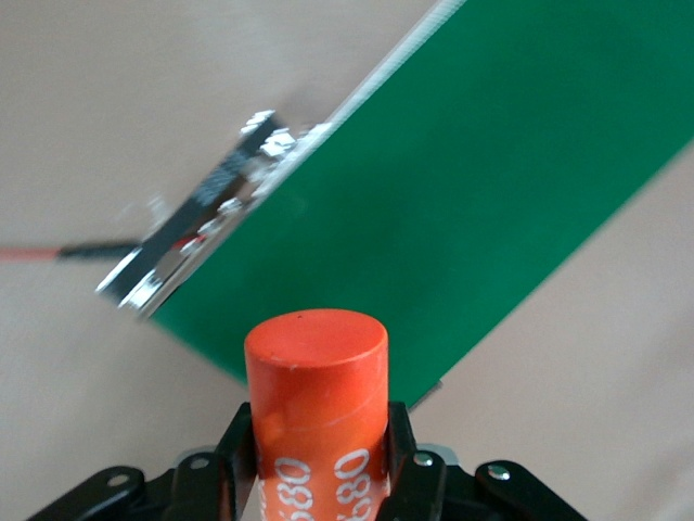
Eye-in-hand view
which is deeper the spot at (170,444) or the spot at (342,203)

spot at (170,444)

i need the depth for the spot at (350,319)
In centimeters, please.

15.0

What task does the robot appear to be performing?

Gripping and moving a cylindrical object

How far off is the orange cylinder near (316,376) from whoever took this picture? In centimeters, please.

11.7

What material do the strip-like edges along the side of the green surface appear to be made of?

The edges appear to be made of a shiny, silvery metal.

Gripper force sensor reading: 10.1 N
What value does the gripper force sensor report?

The gripper force sensor reports 10.1 N.

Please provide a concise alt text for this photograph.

A black robotic gripper holds an orange cylinder with white lettering near a green conveyor-like surface.

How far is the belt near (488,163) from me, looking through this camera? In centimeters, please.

21.5

